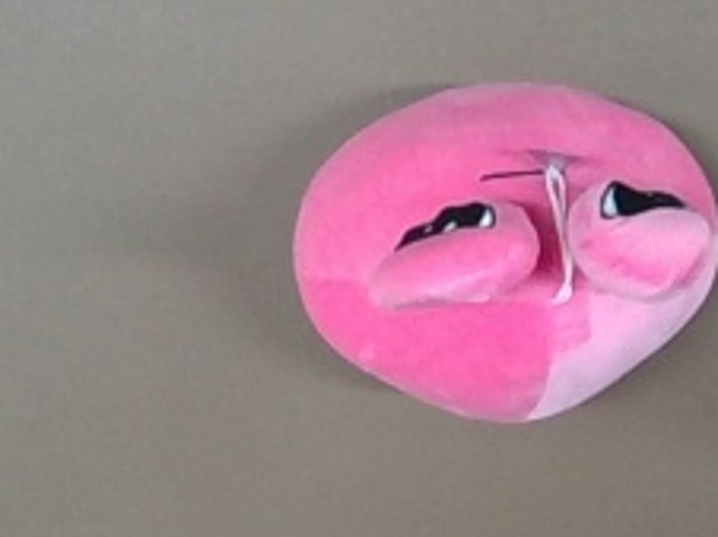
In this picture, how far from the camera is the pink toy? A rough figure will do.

I'd estimate 44 cm.

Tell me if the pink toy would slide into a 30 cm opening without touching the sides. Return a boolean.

True

